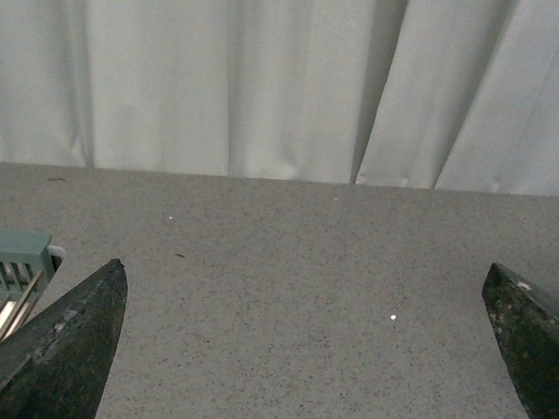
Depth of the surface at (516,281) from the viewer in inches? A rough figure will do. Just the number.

4

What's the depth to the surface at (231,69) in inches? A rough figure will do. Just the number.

22

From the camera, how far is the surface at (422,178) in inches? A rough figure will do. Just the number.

27

